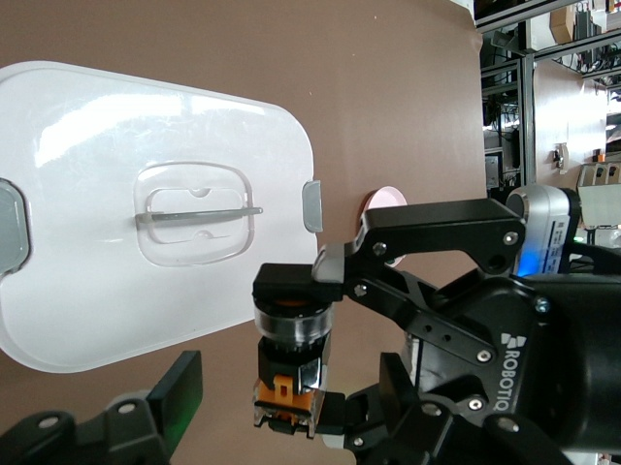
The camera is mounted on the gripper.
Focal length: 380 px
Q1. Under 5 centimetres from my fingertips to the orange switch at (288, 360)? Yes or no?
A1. Yes

